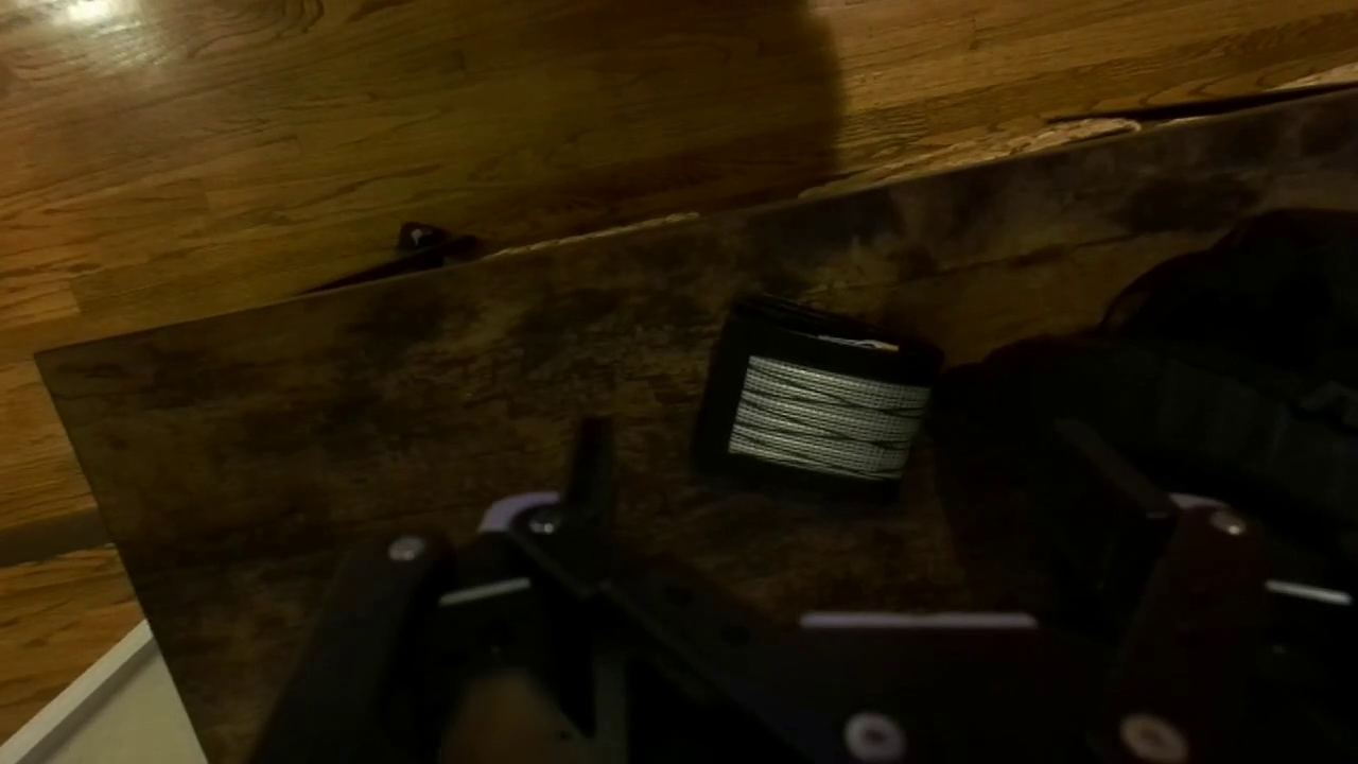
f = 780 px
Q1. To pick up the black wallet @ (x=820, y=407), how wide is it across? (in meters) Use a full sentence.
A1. To grasp the black wallet @ (x=820, y=407), the gripper must open about 0.11 m.

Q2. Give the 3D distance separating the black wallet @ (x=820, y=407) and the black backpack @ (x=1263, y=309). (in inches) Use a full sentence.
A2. The straight-line distance between the black wallet @ (x=820, y=407) and the black backpack @ (x=1263, y=309) is 8 in.

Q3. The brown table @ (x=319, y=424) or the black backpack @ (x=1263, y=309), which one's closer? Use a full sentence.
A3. Between the black backpack @ (x=1263, y=309) and the brown table @ (x=319, y=424), the one closer to the camera is the black backpack.

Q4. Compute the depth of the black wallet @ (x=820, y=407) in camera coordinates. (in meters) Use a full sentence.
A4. The z-distance from the camera to the black wallet @ (x=820, y=407) is 0.40 m.

